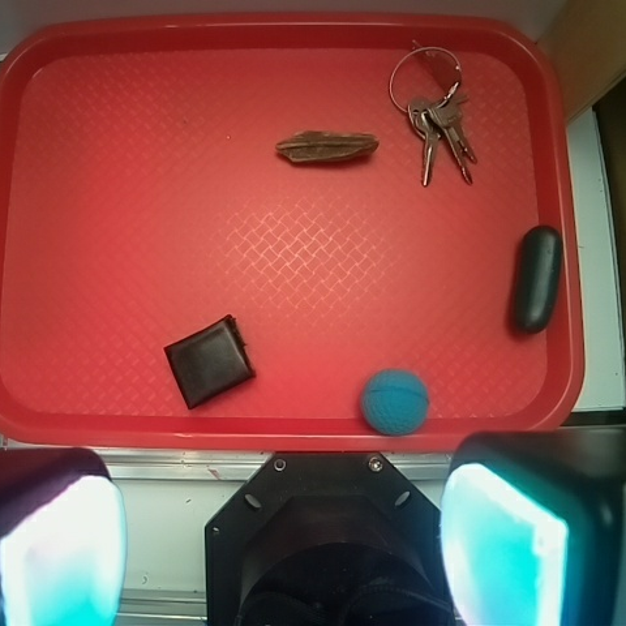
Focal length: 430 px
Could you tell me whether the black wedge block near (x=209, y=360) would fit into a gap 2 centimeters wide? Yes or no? no
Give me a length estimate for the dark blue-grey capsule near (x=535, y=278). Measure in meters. 0.072 meters
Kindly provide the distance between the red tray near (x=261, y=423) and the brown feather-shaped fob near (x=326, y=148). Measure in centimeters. 19.4 centimeters
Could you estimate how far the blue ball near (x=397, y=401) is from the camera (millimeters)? 259 millimeters
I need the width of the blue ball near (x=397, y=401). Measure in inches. 1.6 inches
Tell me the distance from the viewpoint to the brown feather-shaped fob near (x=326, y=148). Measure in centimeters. 29.7 centimeters
